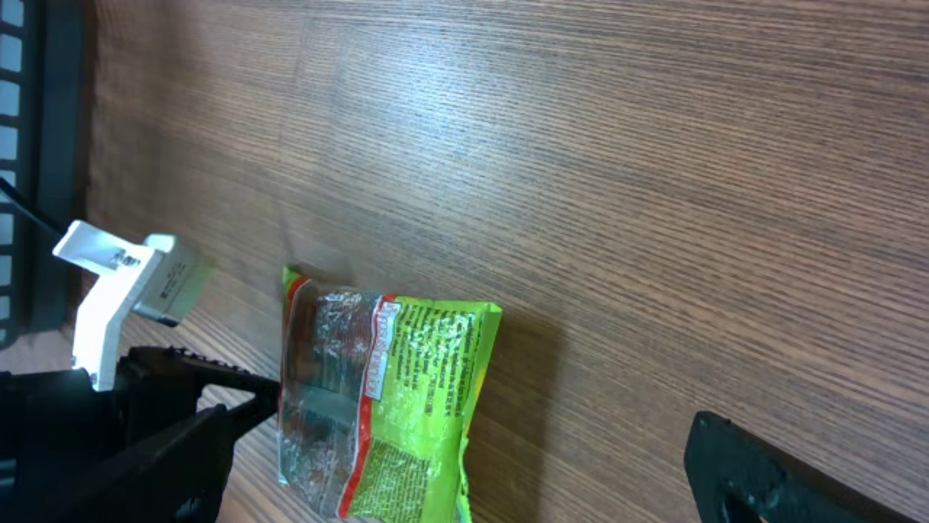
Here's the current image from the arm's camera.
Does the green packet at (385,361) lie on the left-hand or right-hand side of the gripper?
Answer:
left
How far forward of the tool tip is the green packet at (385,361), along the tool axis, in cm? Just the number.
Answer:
12.5
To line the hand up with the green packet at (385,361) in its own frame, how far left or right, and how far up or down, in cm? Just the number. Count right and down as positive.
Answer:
[-3.9, 7.5]
